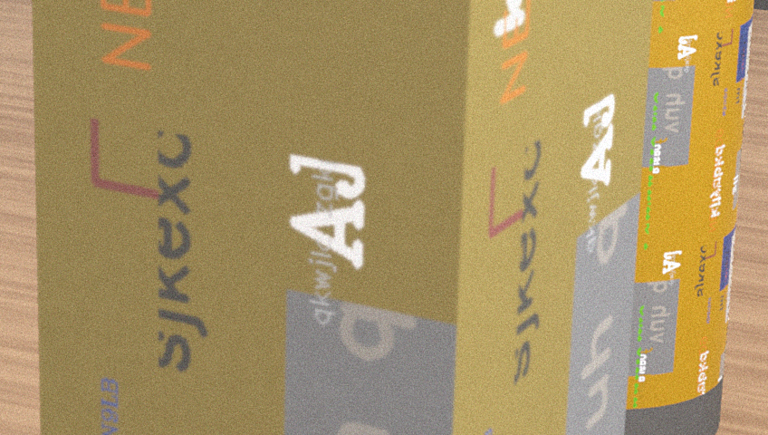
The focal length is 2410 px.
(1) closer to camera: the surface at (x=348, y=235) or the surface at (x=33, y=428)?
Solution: surface at (x=348, y=235)
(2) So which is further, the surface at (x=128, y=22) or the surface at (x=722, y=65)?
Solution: surface at (x=722, y=65)
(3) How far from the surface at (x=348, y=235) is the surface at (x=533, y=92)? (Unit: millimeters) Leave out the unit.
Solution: 35
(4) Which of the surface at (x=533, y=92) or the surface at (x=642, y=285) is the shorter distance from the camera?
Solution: surface at (x=533, y=92)
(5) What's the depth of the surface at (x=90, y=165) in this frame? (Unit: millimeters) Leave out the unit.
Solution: 362
